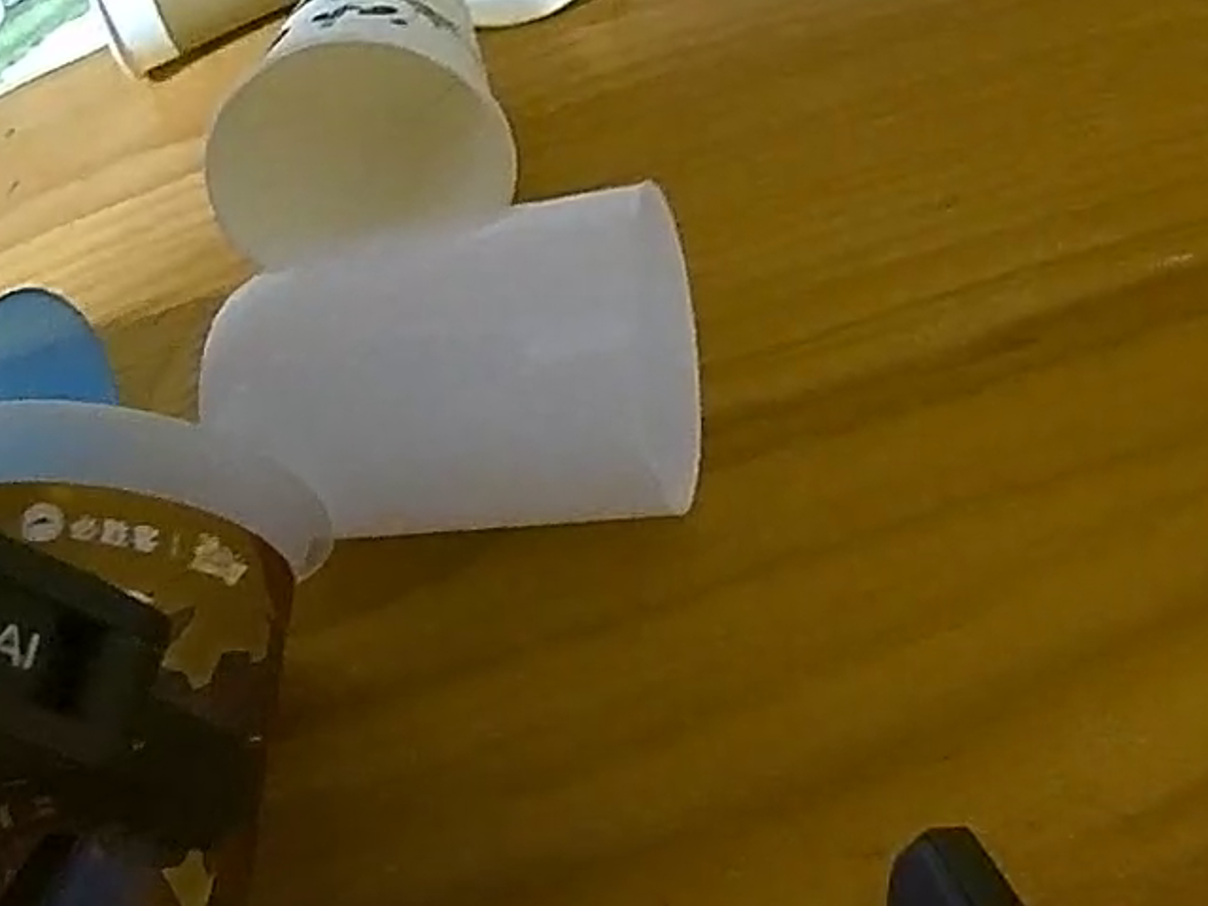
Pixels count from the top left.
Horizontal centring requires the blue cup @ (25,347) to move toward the right.
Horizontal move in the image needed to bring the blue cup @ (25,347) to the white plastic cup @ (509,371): right.
